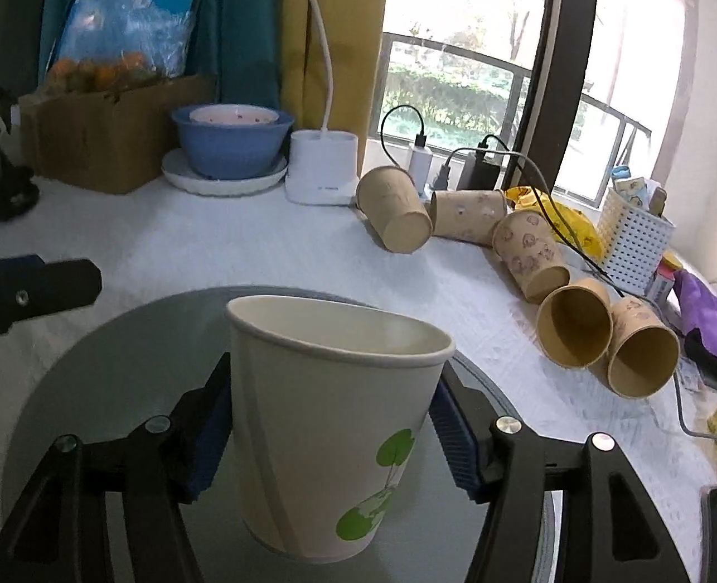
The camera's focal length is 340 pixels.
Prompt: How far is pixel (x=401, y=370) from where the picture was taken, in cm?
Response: I'd estimate 7.8 centimeters.

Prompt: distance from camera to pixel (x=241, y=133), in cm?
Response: Pixel (x=241, y=133) sits about 34.2 centimeters away.

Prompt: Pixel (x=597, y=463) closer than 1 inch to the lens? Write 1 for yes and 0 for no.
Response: 0

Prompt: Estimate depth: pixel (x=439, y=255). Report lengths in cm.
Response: Looks like 36.7 centimeters.

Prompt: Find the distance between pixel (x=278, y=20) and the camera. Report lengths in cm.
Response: 34.3 centimeters.

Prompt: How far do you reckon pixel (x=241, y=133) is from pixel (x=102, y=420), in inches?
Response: Roughly 12.7 inches in a straight line.

